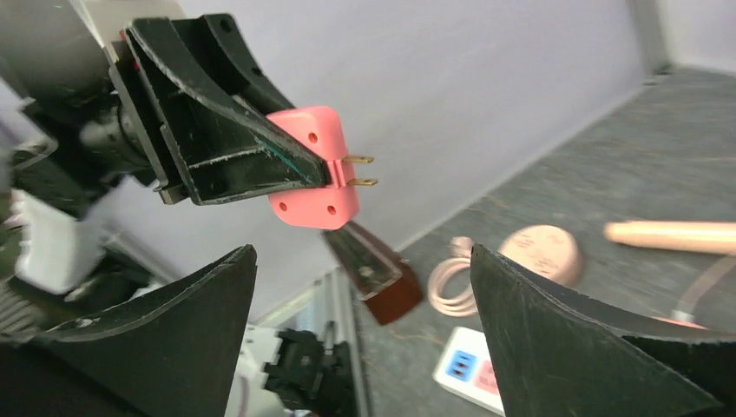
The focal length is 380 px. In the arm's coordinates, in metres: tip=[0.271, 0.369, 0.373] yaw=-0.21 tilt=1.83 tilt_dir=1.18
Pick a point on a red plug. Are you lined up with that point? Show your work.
Red plug: pixel (323, 208)
Going straight down, the gripper lands: below the image
Gap right in the image ≈ -0.023 m
Gap up in the image ≈ 0.049 m
Image right, in the arm's axes = (cos(yaw), sin(yaw)) = (cos(-0.21), sin(-0.21)) = (0.978, -0.208)
Image up, in the arm's axes = (-sin(yaw), cos(yaw)) = (0.208, 0.978)
Move = gap right * image right + gap up * image up = -0.023 * (0.978, -0.208) + 0.049 * (0.208, 0.978) = (-0.012, 0.053) m
Target = tip + move = (0.271, 0.369) + (-0.012, 0.053) = (0.259, 0.422) m
Length of the move = sqrt((-0.012)^2 + 0.053^2) = 0.054 m
Lined up (within 0.02 m)? 0.054 >= 0.02, so no
